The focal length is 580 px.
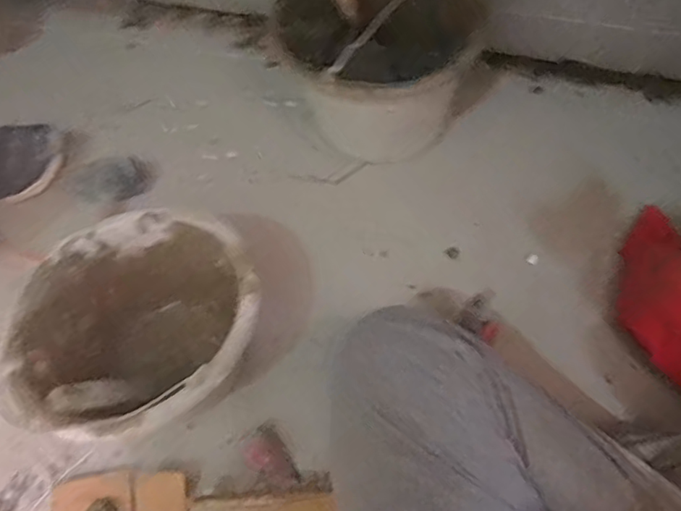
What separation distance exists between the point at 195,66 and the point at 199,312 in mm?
498

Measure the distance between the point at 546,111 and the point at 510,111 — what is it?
5.6 centimetres

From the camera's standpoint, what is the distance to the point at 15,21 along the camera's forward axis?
119.9cm

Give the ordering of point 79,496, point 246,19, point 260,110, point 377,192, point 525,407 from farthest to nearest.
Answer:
point 246,19 → point 260,110 → point 377,192 → point 79,496 → point 525,407

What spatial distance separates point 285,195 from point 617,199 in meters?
0.50

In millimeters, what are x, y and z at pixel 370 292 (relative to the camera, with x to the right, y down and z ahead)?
(41, 50, 788)

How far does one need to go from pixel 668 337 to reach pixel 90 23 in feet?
3.52

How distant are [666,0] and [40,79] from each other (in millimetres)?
1011

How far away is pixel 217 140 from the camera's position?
3.028 ft

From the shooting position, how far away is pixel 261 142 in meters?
0.91

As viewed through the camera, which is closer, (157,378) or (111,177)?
(157,378)

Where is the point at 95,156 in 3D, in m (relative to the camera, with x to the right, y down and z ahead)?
(-0.377, -0.153, 0.915)

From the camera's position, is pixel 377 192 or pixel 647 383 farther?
pixel 377 192

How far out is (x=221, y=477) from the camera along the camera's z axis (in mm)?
687

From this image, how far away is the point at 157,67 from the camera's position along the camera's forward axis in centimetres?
103.4

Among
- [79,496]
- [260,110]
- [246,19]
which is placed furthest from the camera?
[246,19]

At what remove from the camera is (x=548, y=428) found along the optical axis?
49.9 centimetres

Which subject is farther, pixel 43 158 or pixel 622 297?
pixel 43 158

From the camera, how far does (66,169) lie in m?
0.91

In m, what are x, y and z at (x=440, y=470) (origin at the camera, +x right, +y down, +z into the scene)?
(0.077, 0.165, 0.442)

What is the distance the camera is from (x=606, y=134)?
0.87 metres

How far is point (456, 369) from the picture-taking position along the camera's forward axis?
0.47 meters

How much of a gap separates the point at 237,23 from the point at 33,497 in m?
0.83
